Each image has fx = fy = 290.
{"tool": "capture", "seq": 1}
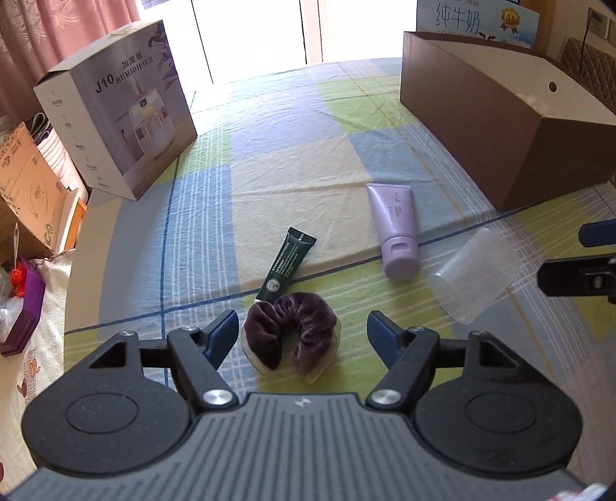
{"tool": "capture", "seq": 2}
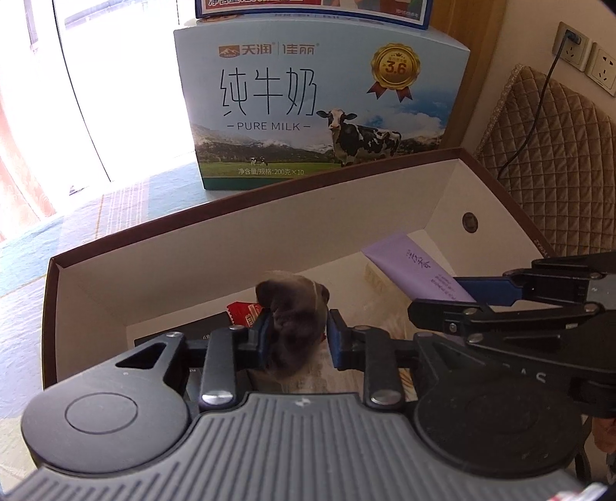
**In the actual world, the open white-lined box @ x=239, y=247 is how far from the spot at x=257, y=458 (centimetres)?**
17.2

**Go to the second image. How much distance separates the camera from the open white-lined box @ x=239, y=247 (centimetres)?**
20.5

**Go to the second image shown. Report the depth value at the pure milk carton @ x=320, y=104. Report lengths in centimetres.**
25.2

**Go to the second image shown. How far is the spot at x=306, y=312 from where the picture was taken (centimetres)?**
13.9

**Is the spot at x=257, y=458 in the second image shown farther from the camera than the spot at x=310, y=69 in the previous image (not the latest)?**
no

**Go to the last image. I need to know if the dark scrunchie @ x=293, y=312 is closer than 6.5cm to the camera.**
no

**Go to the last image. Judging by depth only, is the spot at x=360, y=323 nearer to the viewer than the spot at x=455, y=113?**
yes

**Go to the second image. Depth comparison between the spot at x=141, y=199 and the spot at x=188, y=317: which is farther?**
spot at x=141, y=199

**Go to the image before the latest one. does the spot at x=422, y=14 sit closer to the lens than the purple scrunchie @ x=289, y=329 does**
no

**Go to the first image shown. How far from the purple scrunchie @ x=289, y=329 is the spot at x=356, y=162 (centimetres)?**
20.5

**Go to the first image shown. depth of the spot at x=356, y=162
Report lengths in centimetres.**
30.7

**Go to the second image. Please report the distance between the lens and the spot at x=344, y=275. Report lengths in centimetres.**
27.5

